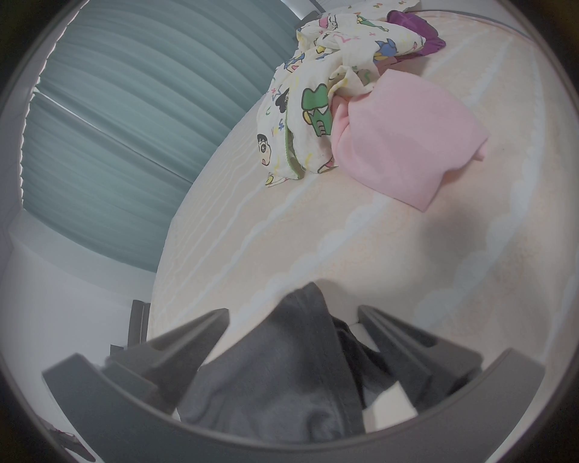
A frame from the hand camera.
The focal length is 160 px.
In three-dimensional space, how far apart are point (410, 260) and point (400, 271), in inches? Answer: 0.4 inches
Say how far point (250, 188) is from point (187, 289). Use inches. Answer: 10.2 inches
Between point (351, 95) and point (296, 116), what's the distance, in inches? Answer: 2.0 inches
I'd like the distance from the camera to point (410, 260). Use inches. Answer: 3.1 inches
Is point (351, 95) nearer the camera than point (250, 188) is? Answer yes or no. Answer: yes
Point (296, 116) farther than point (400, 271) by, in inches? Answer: 1.6 inches
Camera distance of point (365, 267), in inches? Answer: 3.7 inches
